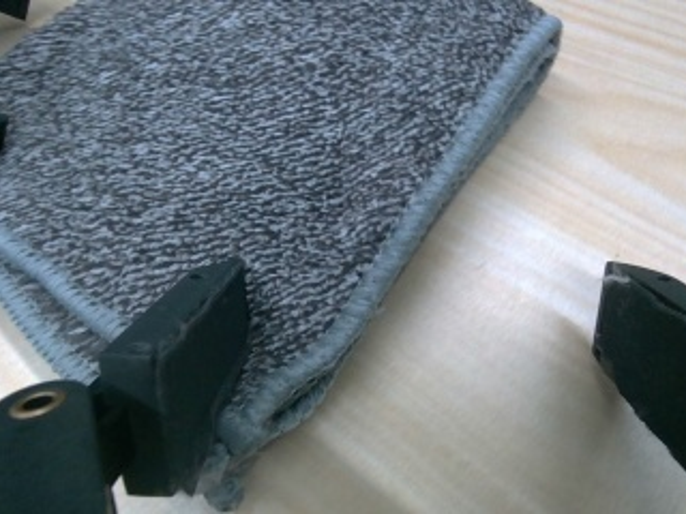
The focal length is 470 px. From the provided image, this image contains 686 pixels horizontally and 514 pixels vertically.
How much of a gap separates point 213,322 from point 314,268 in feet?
0.07

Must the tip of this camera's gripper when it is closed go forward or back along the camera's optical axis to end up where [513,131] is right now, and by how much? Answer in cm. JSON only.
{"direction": "forward", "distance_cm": 2.0}

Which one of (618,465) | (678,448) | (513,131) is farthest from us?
(513,131)

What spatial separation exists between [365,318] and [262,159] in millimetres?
41

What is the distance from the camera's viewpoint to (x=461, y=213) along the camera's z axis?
12.0 centimetres

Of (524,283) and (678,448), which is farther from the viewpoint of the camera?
(524,283)

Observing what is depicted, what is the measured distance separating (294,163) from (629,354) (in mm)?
73

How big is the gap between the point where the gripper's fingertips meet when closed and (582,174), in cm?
5.6

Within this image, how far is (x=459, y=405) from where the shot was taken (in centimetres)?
9.7

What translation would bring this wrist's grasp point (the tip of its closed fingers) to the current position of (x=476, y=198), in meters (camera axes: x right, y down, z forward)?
(0.017, -0.022, 0.010)

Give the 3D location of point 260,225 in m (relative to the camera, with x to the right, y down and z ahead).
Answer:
(-0.016, -0.006, 0.094)

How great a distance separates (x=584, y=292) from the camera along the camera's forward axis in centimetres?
10.5

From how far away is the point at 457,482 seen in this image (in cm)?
9.0

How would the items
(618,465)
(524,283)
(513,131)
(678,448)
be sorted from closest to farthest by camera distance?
(678,448) < (618,465) < (524,283) < (513,131)

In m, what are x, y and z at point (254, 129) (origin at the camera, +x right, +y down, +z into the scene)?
(-0.019, -0.028, 0.105)

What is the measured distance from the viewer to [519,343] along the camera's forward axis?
0.333 feet

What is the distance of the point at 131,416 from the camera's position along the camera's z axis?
6.2 centimetres

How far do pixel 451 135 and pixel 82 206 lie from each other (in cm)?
7.9

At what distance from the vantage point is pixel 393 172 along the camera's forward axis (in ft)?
0.31

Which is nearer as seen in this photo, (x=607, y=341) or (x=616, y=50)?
(x=607, y=341)

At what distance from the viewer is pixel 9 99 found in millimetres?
124

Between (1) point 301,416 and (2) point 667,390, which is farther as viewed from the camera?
(1) point 301,416

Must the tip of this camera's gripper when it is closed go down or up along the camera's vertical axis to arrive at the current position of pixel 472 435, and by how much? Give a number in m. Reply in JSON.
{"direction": "down", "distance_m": 0.030}

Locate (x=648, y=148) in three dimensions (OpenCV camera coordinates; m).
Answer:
(0.086, -0.030, 0.123)

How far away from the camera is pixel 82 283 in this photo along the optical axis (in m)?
0.10

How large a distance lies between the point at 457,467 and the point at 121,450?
6.1 cm

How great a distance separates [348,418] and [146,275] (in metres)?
0.05
